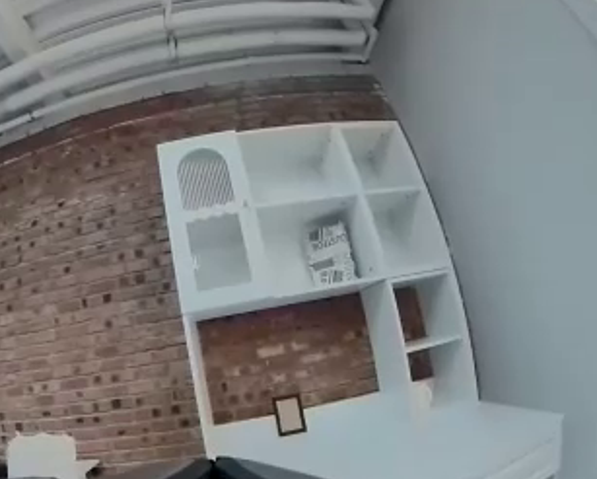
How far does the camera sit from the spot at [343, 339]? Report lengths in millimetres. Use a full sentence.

From the viewpoint of this photo, the spot at [343, 339] is 1238 mm away.

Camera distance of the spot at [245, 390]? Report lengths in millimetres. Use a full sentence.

The range from the camera to the spot at [245, 390] is 1069 mm.

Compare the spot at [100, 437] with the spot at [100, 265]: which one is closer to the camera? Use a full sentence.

Measured from the camera, the closer of the spot at [100, 437] and the spot at [100, 265] is the spot at [100, 437].

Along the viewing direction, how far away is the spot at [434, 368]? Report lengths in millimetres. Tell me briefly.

The spot at [434, 368] is at a depth of 1163 mm.

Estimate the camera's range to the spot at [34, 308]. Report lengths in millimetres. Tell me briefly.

The depth of the spot at [34, 308] is 961 mm.

